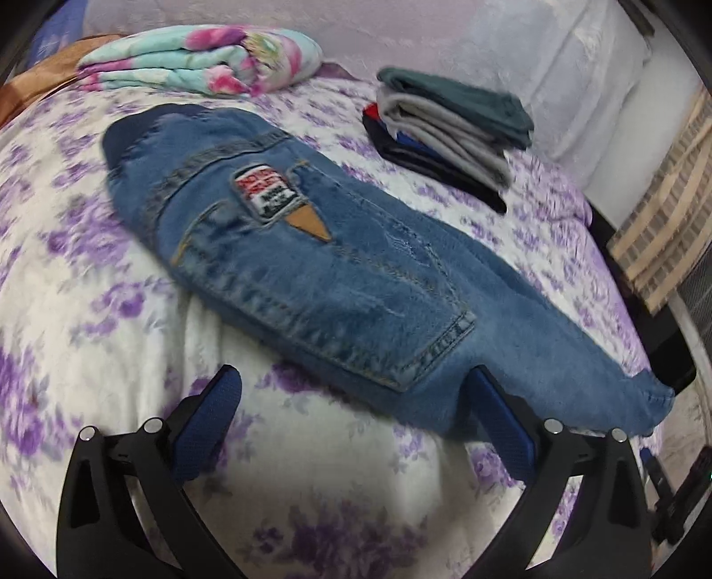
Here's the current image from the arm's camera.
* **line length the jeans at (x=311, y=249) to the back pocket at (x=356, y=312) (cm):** 3.2
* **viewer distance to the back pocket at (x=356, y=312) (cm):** 10.0
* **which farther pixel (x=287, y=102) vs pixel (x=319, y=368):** pixel (x=287, y=102)
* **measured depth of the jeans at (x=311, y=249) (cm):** 11.0
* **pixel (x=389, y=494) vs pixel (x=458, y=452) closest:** pixel (x=389, y=494)
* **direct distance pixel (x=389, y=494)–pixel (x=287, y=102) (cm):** 46.4
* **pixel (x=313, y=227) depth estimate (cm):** 12.0
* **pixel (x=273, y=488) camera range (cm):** 7.8
